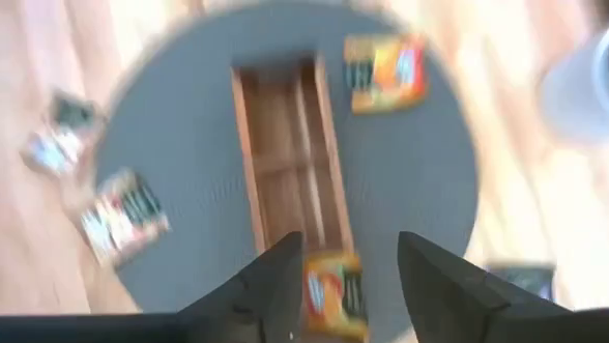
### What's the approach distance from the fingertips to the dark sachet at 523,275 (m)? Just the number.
0.168

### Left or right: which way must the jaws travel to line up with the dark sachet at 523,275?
right

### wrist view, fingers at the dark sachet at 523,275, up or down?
down

